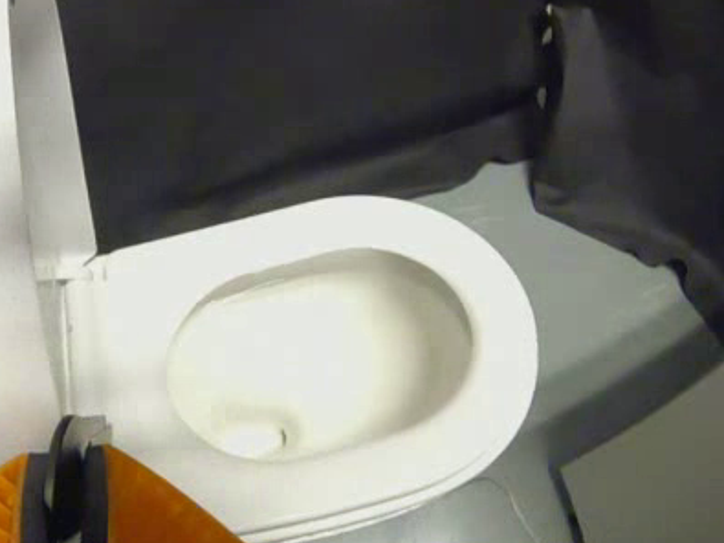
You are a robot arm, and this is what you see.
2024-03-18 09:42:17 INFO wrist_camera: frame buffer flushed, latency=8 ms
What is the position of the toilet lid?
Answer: The toilet lid is raised.
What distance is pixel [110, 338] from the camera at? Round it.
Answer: 0.46 m
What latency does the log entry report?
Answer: 8 ms
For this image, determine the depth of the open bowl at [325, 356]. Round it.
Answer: 0.59 m
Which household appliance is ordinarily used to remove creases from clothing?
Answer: An iron
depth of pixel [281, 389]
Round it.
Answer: 0.58 m
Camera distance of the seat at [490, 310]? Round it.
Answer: 0.53 m
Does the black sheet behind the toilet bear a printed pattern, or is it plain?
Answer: It is plain
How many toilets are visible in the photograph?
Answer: One
